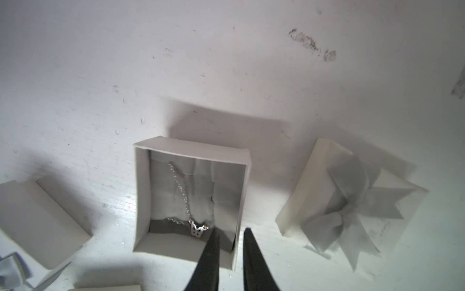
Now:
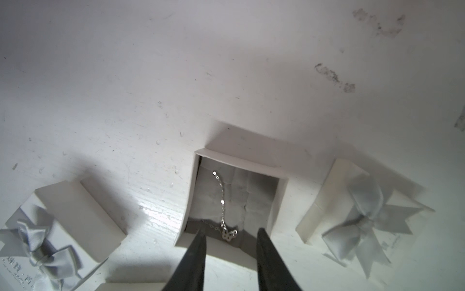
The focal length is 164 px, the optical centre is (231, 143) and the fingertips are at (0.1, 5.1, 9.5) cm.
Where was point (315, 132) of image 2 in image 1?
[292, 109]
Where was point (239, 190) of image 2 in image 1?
[203, 180]
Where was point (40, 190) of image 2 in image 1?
out of view
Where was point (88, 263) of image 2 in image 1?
[37, 271]
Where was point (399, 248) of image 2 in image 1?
[389, 235]
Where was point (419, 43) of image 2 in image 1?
out of view
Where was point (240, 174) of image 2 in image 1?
[202, 162]
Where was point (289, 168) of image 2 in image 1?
[262, 151]
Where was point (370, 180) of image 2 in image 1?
[355, 161]
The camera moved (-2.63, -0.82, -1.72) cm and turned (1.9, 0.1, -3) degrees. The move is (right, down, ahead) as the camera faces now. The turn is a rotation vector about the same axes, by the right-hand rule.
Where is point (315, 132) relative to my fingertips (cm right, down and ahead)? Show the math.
Match in image 1: (292, 109)
Lens distortion: small
Without the rotation = (292, 109) rotated by (-1.9, -0.1, 3) degrees = (293, 118)
Parallax in x = 293 - 315 = -22 px
Pixels from centre = 293 - 231 = 62 px
Depth = (focal length * move right - pixels from centre * move ahead) / parallax = (164 * (-2.63) - 62 * (-1.72)) / (-22) = (-431.32 - (-106.64)) / (-22) = -324.68 / (-22) = 14.8 cm
Right of the camera = (x - centre x) * depth / focal length = (315 - 231) * 14.8 / 164 = 7.6 cm
Down from the camera = (y - centre y) * depth / focal length = (132 - 143) * 14.8 / 164 = -1.0 cm
Offset = (right, down, depth) - fingertips = (7.6, -1.0, 14.8) - (0.1, 5.1, 9.5) = (7.5, -6.1, 5.3) cm
Between the fingers? no
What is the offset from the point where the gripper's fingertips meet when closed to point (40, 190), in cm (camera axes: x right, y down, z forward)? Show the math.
Match in image 1: out of view, so can't triangulate
Estimated depth ~ 12.9 cm
Right of the camera ~ -15.1 cm
Down from the camera ~ 3.5 cm
Offset = (right, down, depth) - fingertips = (-15.1, 3.5, 12.9) - (0.1, 5.1, 9.5) = (-15.2, -1.6, 3.4) cm
Between the fingers? no
